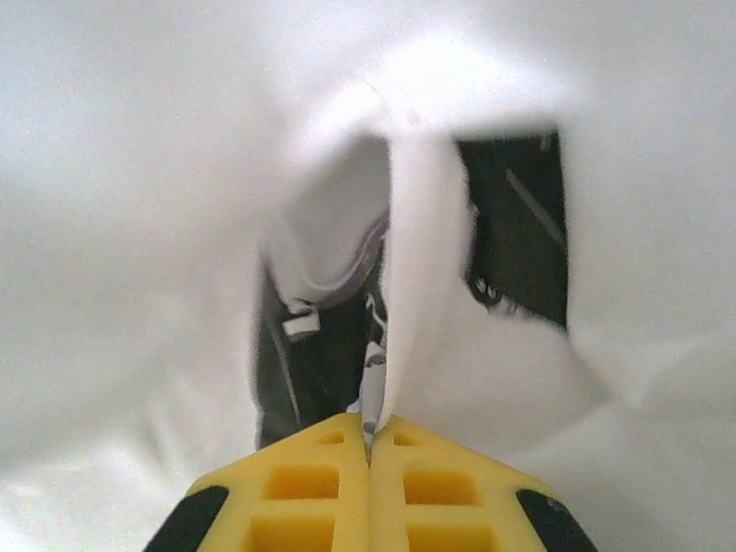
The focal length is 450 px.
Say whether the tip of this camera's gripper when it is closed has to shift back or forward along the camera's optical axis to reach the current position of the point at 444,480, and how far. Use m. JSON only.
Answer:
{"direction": "back", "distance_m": 0.023}

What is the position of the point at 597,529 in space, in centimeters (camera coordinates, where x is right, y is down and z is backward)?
(5.4, 5.9, -10.4)

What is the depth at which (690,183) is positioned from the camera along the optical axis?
110 mm

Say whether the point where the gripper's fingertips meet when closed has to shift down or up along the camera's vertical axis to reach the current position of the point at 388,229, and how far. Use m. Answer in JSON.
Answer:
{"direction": "up", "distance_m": 0.046}

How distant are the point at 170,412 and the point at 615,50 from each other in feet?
0.554

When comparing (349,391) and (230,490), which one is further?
(349,391)

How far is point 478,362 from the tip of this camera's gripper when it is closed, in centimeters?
3.9

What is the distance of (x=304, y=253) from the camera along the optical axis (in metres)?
0.133

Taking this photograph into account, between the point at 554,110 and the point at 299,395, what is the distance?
0.341ft

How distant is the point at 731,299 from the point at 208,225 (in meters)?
0.146

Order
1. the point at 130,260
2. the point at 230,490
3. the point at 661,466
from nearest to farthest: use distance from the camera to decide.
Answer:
1. the point at 230,490
2. the point at 661,466
3. the point at 130,260

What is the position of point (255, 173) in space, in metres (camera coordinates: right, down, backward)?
(-0.036, -0.033, -0.147)

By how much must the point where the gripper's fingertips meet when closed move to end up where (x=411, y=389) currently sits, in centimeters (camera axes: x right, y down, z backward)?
(1.0, -0.5, -2.2)

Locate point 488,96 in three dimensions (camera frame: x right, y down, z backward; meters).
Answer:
(0.035, -0.051, -0.127)

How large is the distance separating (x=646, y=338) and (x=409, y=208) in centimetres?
6.7

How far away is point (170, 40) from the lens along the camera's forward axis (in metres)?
0.169

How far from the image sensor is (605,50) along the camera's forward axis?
0.121 metres

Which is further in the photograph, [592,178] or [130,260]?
[130,260]

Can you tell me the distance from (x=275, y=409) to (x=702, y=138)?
0.429ft

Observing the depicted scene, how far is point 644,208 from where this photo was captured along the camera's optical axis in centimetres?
11.3

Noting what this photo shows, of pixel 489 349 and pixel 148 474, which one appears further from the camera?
pixel 148 474

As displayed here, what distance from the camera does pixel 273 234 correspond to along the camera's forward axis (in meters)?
0.140

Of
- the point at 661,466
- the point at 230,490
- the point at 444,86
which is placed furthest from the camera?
the point at 444,86

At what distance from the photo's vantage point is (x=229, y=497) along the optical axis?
0.061 meters

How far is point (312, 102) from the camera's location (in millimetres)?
144

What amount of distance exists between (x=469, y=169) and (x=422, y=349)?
5.1 cm

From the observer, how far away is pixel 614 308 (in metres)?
0.114
